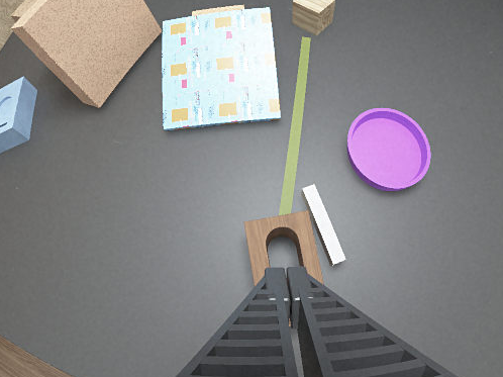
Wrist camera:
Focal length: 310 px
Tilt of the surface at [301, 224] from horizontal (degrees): 0
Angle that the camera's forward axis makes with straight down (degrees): 20
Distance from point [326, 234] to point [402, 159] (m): 0.131
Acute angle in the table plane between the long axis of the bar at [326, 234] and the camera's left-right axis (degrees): 71
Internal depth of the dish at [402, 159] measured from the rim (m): 0.013
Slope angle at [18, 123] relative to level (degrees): 88
